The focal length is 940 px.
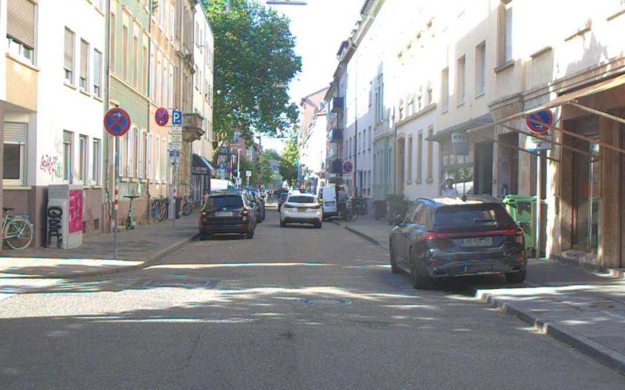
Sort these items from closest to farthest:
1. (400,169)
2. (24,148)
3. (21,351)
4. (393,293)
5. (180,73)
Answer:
1. (21,351)
2. (393,293)
3. (24,148)
4. (400,169)
5. (180,73)

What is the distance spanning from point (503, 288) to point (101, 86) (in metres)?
19.0

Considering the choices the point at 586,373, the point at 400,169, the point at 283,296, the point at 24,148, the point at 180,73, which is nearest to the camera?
the point at 586,373

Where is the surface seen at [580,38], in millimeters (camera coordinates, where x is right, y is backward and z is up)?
(5375, -18925, 2990)

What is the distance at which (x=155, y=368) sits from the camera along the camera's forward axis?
8.07 m

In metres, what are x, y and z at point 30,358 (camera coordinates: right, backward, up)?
(-2.55, -8.49, -1.41)

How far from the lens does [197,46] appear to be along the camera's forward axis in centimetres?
6260

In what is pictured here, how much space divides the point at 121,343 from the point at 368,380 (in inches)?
115

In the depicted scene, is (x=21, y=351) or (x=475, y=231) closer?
(x=21, y=351)

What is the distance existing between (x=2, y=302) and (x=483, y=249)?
724 centimetres

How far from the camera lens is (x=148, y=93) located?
40385 mm

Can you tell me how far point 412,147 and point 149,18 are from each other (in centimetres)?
1272

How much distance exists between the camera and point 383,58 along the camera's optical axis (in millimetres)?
52285

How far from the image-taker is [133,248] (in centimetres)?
2327

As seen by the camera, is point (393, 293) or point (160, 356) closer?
point (160, 356)

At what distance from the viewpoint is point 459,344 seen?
31.4 feet

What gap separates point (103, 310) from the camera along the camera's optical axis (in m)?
11.7

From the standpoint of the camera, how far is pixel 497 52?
83.8 ft

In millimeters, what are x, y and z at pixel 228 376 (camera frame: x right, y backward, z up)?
(-688, -7667, -1401)

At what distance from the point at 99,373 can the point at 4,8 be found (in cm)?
1337

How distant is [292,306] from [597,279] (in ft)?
19.3

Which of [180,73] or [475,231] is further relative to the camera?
[180,73]

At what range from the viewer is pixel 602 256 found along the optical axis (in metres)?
17.5
